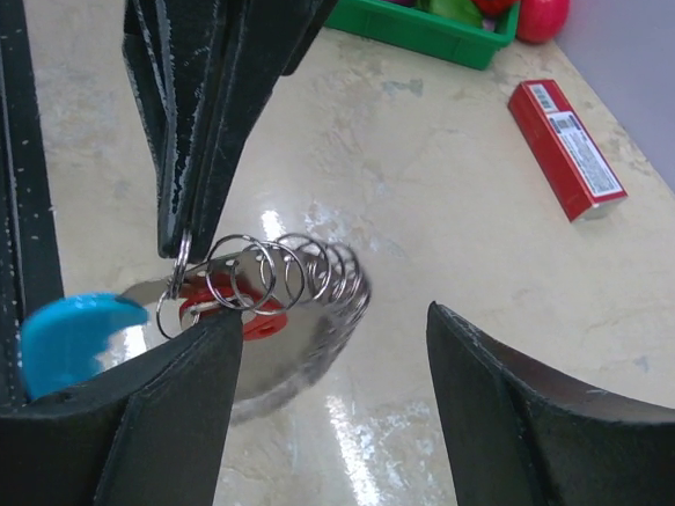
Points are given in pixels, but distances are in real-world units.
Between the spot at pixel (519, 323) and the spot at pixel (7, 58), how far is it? Roughly 68.3 cm in a straight line.
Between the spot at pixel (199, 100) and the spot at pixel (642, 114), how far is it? Roughly 64.5 cm in a straight line.
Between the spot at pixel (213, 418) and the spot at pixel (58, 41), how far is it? Roughly 65.3 cm in a straight line.
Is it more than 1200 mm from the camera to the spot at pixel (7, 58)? Nope.
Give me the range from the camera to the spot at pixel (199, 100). 11.6 cm from the camera.
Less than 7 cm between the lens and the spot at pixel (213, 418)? Nope.
